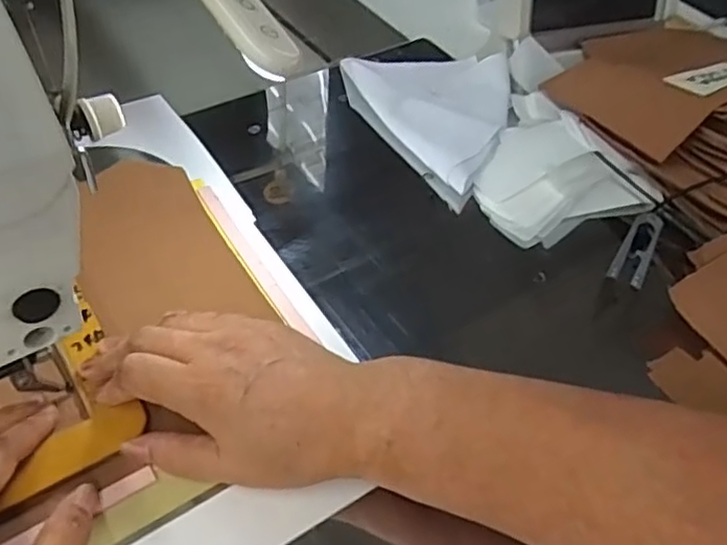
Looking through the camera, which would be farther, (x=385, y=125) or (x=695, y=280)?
(x=385, y=125)

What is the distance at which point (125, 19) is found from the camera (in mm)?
659

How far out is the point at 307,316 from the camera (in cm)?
41.6

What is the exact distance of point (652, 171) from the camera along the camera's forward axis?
0.50 m

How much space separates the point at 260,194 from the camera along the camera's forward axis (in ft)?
1.60

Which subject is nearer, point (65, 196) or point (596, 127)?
point (65, 196)

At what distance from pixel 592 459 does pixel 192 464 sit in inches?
7.44

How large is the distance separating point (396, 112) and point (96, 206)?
0.24m

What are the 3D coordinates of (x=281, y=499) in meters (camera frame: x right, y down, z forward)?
(-0.041, 0.113, 0.333)

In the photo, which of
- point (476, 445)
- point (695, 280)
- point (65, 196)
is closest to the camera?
point (65, 196)

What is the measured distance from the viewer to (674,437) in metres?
0.28

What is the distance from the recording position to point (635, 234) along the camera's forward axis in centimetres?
47.5

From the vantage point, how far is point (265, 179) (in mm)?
502

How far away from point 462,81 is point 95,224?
0.32 meters

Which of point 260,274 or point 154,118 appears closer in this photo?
point 260,274

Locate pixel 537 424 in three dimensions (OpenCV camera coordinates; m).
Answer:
(0.077, 0.067, 0.297)

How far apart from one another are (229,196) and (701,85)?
0.35 m

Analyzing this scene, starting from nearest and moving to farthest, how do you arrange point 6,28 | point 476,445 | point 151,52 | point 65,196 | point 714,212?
point 6,28
point 65,196
point 476,445
point 714,212
point 151,52

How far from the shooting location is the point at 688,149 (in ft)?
1.56

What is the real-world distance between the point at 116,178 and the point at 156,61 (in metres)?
0.19

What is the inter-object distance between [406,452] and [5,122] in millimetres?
208

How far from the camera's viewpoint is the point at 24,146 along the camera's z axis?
22.3 centimetres

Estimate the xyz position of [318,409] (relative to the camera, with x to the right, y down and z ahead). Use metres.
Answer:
(-0.022, 0.066, 0.324)
